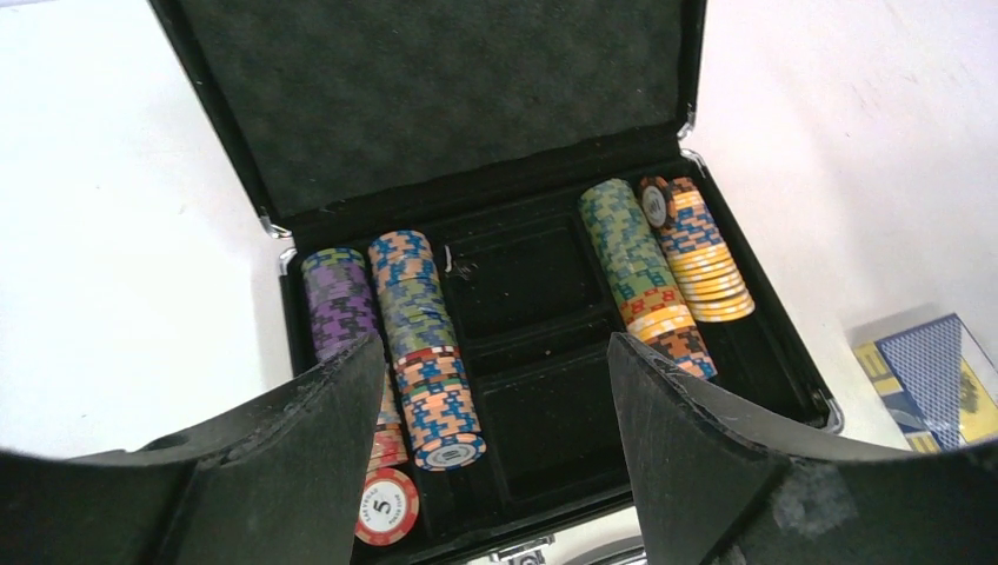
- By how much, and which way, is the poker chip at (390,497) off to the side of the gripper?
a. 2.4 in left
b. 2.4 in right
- a. 2.4 in left
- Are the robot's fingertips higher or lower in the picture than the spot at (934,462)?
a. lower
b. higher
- b. higher
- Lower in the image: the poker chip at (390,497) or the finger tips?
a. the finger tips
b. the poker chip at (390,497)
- b. the poker chip at (390,497)
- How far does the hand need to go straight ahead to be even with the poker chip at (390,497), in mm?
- 6 mm
